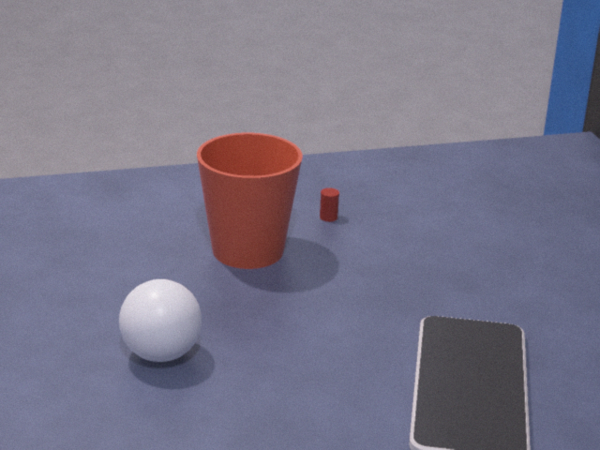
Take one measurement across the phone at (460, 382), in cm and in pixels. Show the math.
Actual size ≈ 7.6 cm
Opposite edges: (415, 382), (526, 382)
Apparent size = 526 − 415 = 111 px
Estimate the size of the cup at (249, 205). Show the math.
Actual size ≈ 11.0 cm
Opposite edges: (249, 133), (249, 268)
Apparent size = 268 − 133 = 135 px
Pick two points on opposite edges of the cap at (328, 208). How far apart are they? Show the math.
Actual size ≈ 2.9 cm
Opposite edges: (328, 221), (330, 188)
Apparent size = √((330 − 328)² + (221 − 188)²) = 33 px
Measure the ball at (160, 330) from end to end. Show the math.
Actual size ≈ 5.5 cm
Opposite edges: (160, 279), (160, 361)
Apparent size = 361 − 279 = 82 px
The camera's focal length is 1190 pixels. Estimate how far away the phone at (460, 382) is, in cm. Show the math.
Depth = focal length × actual size / apparent size = 1190 × 7.6 / 111 = 81.5 cm
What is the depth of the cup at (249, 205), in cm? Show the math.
Depth = focal length × actual size / apparent size = 1190 × 11.0 / 135 = 97.0 cm
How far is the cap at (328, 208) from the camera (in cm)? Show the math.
Depth = focal length × actual size / apparent size = 1190 × 2.9 / 33 = 104.6 cm
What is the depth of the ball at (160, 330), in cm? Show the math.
Depth = focal length × actual size / apparent size = 1190 × 5.5 / 82 = 79.8 cm
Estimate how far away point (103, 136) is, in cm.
307.9
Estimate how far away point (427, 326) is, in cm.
86.4
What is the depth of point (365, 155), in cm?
113.8
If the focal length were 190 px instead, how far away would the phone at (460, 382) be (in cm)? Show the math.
Depth = focal length × actual size / apparent size = 190 × 7.6 / 111 = 13.0 cm
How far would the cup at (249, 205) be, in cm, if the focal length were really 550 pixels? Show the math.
Depth = focal length × actual size / apparent size = 550 × 11.0 / 135 = 44.8 cm
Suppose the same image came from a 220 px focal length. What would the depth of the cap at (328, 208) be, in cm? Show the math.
Depth = focal length × actual size / apparent size = 220 × 2.9 / 33 = 19.3 cm
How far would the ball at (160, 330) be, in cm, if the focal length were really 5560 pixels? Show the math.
Depth = focal length × actual size / apparent size = 5560 × 5.5 / 82 = 372.9 cm
